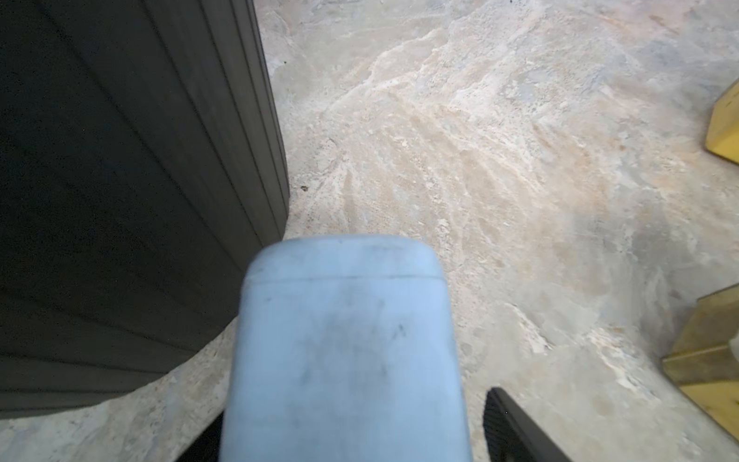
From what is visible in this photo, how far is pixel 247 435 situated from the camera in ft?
0.206

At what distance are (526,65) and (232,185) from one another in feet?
0.800

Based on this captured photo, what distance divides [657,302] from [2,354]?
0.243 metres

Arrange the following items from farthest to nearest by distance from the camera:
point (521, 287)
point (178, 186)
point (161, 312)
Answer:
point (521, 287)
point (161, 312)
point (178, 186)

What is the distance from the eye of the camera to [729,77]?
23.6 centimetres

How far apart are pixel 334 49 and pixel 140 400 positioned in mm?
246

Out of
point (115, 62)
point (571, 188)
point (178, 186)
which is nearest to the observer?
point (115, 62)

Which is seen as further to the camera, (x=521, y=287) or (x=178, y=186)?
(x=521, y=287)

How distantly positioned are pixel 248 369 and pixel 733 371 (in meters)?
0.166

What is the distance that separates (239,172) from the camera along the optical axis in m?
0.109

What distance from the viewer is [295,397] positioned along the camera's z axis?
0.212 feet

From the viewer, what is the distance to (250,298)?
0.075 meters

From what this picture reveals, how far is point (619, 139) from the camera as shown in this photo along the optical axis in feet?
0.677

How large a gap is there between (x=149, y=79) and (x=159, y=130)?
1.0 centimetres

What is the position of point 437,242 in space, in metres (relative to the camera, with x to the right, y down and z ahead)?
(0.038, 0.006, 0.171)

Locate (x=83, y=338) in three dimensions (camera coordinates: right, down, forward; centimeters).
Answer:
(-7.9, 2.8, 8.8)

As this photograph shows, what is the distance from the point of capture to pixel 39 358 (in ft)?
0.275

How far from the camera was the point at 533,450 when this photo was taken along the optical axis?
0.225 ft

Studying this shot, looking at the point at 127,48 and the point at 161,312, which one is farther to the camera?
the point at 161,312

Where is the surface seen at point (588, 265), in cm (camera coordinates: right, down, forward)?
(11.6, 1.7, 16.5)

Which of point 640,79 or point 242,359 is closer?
point 242,359

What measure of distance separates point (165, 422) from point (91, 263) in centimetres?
9.1

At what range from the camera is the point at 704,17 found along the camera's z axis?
0.275m
